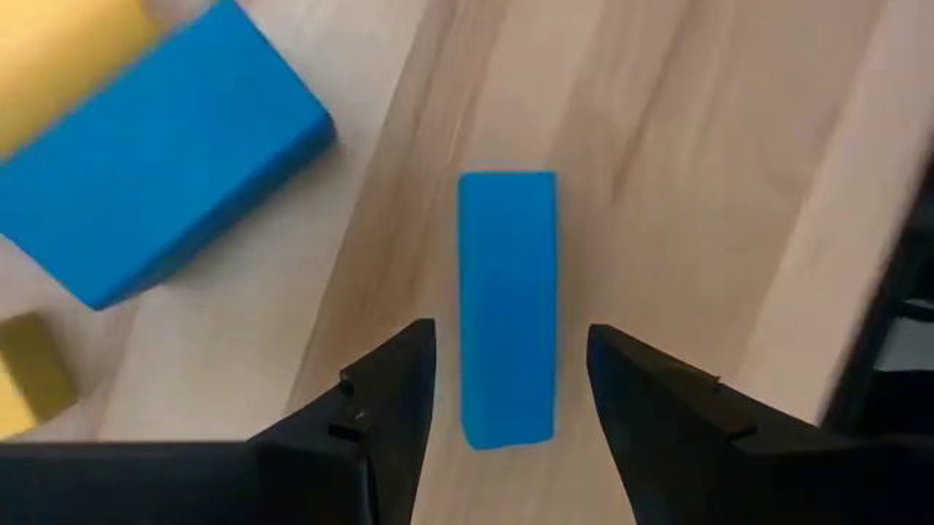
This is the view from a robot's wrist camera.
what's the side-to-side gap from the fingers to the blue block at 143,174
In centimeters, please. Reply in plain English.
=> I need to move sideways to line up with the blue block at 143,174, and the move is 7.3 centimeters left.
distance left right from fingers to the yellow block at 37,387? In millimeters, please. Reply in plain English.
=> The lateral offset of the yellow block at 37,387 from the gripper fingertips is 110 millimeters left.
